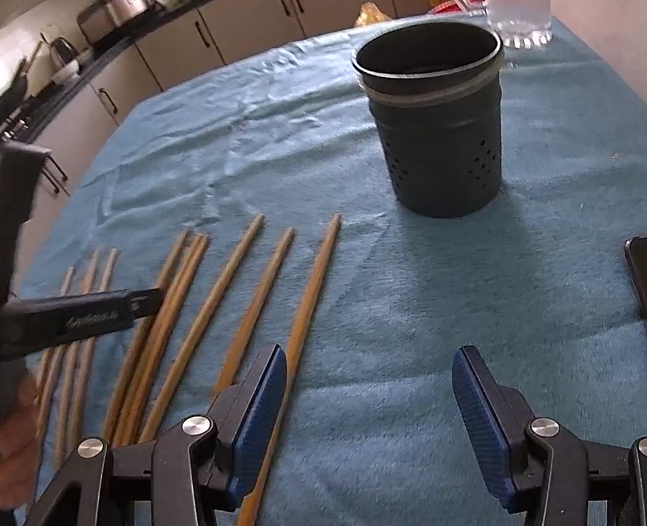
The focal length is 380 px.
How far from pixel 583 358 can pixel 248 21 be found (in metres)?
1.555

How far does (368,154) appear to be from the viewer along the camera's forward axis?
28.4 centimetres

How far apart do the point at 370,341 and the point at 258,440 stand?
11.4cm

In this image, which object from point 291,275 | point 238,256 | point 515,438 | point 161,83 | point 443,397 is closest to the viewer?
point 515,438

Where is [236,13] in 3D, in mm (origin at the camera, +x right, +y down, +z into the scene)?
(-372, -970, 1223)

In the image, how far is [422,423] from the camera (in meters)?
0.158

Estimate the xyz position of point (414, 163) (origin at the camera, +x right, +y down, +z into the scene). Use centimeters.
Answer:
(5.0, -5.5, 19.9)

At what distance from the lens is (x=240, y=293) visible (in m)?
0.242

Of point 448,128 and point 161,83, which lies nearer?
point 448,128

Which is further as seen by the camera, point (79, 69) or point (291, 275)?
point (79, 69)

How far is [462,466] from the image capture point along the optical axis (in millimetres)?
140

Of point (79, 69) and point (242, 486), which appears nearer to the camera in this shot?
point (242, 486)

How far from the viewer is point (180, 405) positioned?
20.7cm

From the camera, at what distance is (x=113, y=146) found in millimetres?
508

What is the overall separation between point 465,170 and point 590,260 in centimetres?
8.8

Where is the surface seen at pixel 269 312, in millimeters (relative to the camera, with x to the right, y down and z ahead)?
(-33, 30, 226)

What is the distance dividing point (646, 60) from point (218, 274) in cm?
56.8

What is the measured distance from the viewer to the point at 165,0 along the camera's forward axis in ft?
4.844

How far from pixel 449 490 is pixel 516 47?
418 millimetres

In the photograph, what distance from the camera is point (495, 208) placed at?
8.46 inches

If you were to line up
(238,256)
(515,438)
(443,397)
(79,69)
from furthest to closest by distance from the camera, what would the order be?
(79,69), (238,256), (443,397), (515,438)

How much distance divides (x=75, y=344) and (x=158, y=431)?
0.135 meters

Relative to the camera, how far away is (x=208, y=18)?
1241 mm
